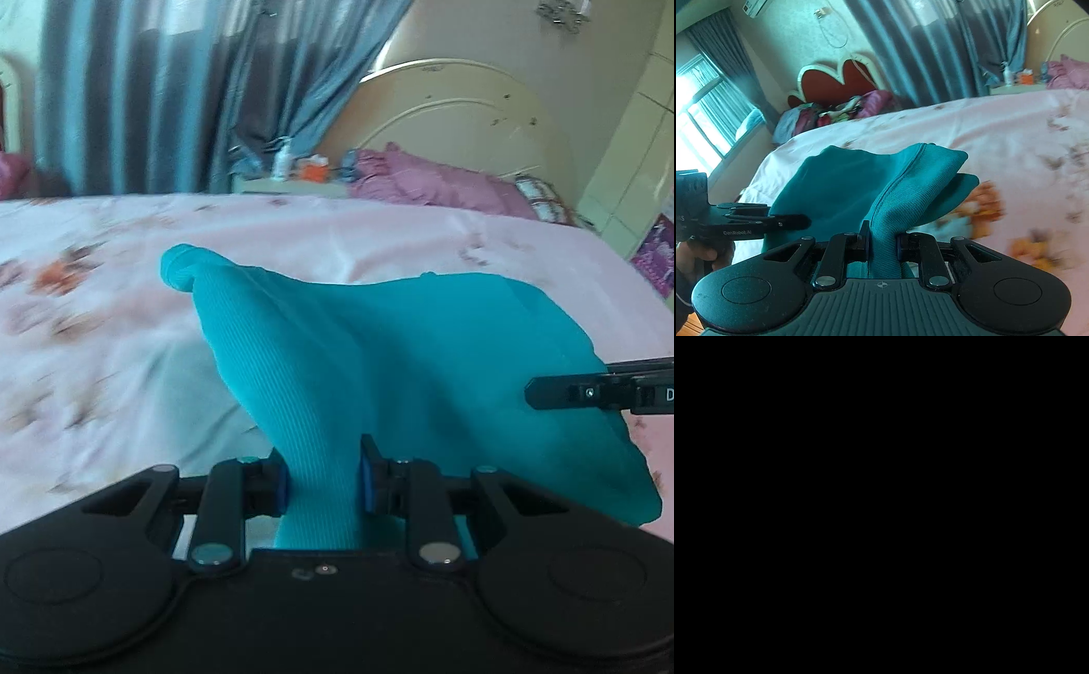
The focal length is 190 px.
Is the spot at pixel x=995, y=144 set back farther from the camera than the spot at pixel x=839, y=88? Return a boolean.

false

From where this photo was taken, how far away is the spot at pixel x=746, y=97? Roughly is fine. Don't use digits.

one hundred seventy-five centimetres

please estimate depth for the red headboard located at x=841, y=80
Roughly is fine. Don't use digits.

one hundred sixty-eight centimetres

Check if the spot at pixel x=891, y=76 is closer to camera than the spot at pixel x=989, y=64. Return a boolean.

false

